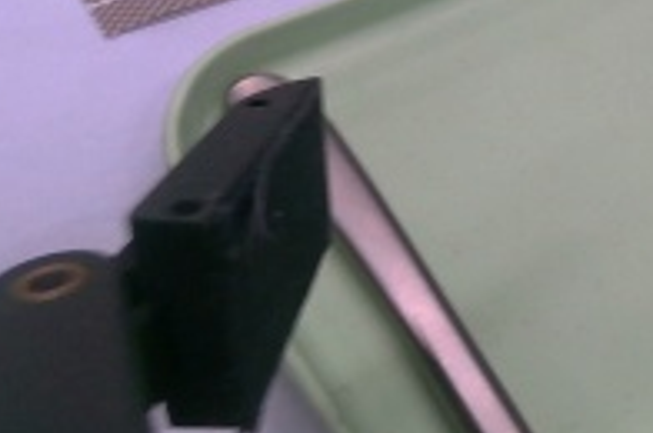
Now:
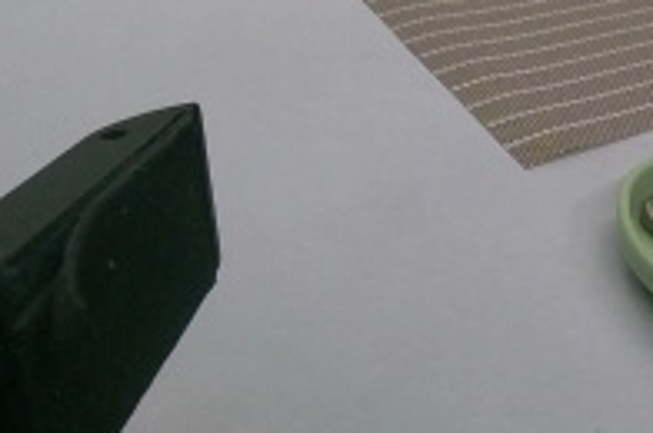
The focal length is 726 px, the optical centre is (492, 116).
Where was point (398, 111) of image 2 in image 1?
out of view
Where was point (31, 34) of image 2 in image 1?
out of view
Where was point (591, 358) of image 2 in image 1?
hidden
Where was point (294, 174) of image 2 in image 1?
out of view
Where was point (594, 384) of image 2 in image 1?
hidden
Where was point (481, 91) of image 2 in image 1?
out of view
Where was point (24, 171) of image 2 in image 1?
out of view
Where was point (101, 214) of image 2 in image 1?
on the gripper
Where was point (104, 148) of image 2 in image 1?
on the gripper
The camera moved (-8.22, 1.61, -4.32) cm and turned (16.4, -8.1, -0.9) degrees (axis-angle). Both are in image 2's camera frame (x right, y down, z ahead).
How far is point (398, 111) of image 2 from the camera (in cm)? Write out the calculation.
Same point in image 1: out of view, so can't triangulate
Depth by eye: about 25.7 cm
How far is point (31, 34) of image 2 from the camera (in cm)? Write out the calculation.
Same point in image 1: out of view, so can't triangulate
Depth by eye: about 27.6 cm
